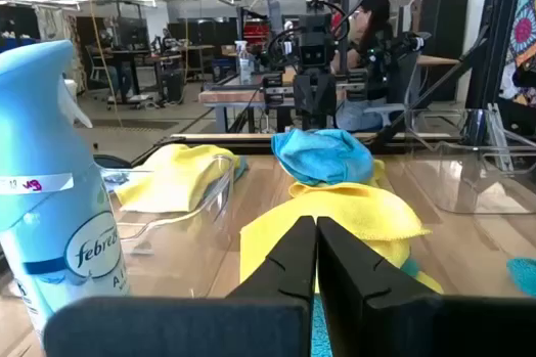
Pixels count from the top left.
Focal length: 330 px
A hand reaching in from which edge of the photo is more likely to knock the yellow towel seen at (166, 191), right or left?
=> Left
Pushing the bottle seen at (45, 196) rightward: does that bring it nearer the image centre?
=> Yes
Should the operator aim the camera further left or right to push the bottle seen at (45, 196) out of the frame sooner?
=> Right
